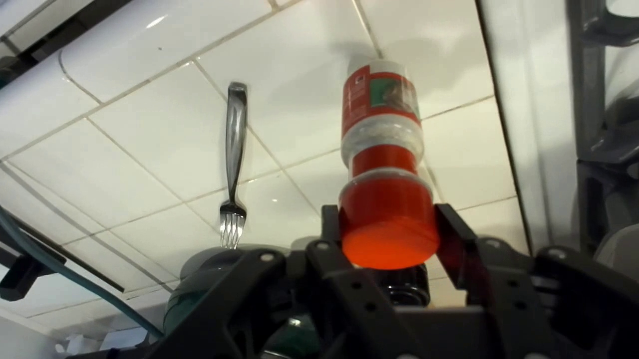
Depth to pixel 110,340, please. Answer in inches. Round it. 23 in
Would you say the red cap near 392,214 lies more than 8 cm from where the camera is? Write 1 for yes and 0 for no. 1
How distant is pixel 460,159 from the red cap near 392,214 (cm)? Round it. 17 cm
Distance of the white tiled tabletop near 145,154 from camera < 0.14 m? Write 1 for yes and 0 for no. 0
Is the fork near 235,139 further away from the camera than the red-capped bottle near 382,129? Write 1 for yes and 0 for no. 1
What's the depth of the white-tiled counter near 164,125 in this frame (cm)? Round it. 29 cm
